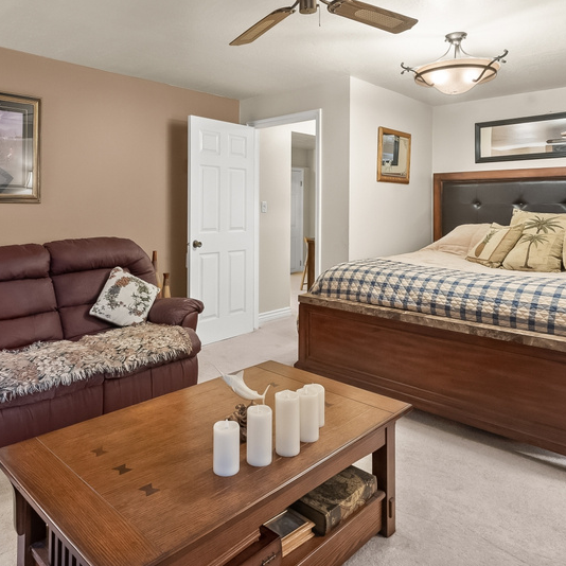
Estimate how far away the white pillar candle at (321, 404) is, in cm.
168.7
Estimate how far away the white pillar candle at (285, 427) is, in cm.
151.4
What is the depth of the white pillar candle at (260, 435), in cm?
145.2
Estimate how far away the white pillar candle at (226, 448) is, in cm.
139.5
